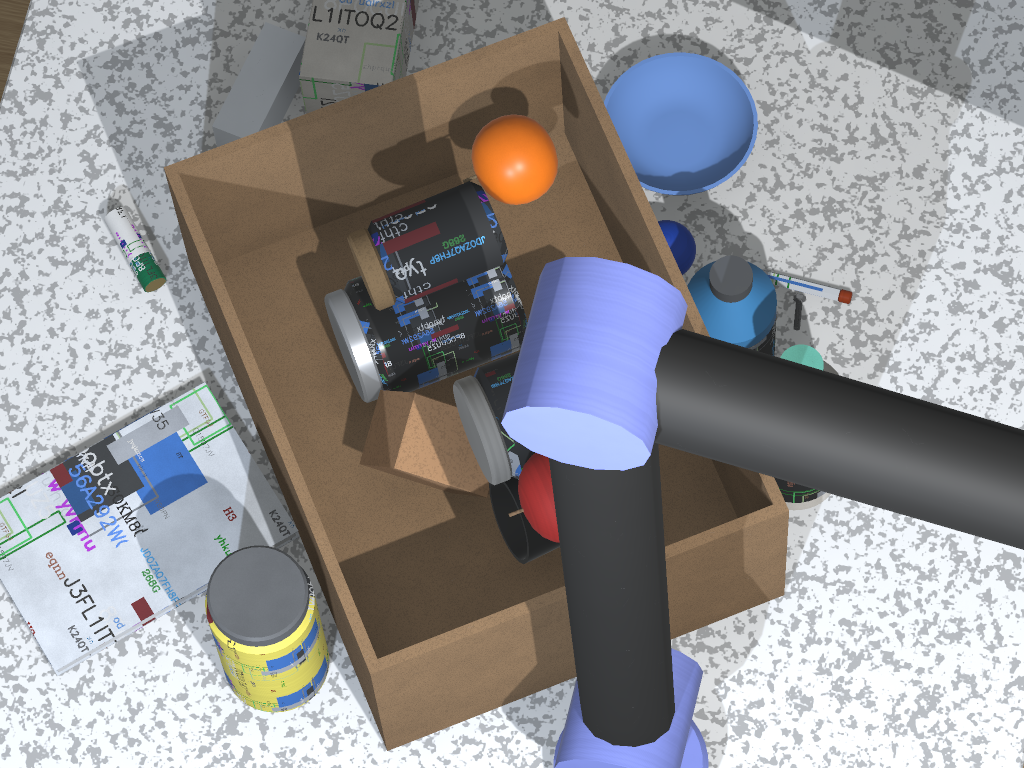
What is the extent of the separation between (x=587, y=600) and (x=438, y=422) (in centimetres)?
45.2

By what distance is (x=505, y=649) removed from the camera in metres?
2.918

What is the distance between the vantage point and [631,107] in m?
3.181

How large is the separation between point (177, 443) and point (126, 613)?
0.433 feet

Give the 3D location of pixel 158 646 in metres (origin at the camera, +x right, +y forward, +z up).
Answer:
(-0.249, 3.050, -0.185)

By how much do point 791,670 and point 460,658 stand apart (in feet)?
0.862

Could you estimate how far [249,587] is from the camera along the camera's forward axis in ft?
9.517

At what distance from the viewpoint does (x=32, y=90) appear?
3218mm

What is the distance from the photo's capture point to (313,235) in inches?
124.47

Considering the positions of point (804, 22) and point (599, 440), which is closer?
point (599, 440)

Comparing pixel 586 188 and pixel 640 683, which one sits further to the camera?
pixel 586 188

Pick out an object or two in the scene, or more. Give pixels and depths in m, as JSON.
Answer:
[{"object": "block", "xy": [262, 86], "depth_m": 3.165}, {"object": "jar", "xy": [267, 628], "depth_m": 2.889}]

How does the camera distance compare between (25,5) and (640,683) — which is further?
(25,5)

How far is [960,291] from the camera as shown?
3.128m

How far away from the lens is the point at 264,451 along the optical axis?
310.2 centimetres

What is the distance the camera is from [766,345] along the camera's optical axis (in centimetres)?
304.5

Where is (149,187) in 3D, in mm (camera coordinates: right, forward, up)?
(-267, 3185, 145)

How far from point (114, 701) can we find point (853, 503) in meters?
0.540
